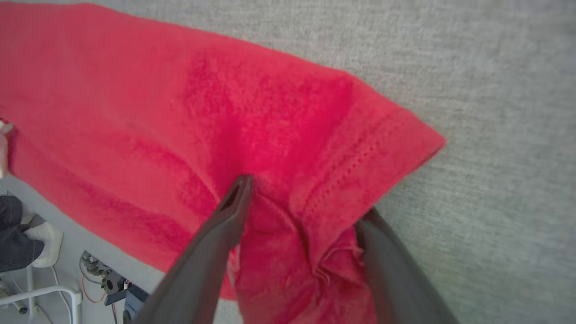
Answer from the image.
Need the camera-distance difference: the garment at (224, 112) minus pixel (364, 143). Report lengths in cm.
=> Depth difference is 2.3 cm.
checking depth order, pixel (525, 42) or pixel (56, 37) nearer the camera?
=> Pixel (525, 42) is closer to the camera.
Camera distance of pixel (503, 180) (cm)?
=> I'd estimate 7.2 cm.
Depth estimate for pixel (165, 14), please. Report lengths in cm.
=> Depth: 11.1 cm.
